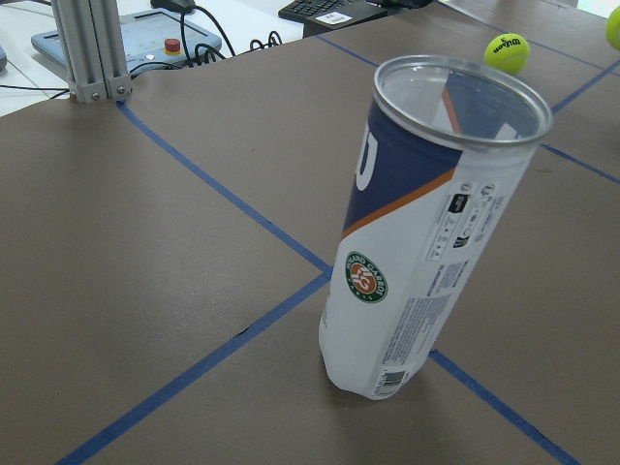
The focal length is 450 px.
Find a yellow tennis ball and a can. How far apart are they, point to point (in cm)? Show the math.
Yellow tennis ball: at (507, 53), depth ≈ 71.8 cm
Can: at (429, 241), depth ≈ 19.7 cm
Offset in the image plane ≈ 39.3 cm
Depth offset = 71.8 − 19.7 = 52.1 cm
Distance = √(offset in the image plane² + depth offset²) = √(39.3² + 52.1²) = 65.3 cm
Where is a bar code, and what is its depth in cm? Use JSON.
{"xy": [388, 385], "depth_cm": 28.7}
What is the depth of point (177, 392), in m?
0.299
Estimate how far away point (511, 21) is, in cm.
100.3
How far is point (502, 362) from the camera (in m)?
0.347
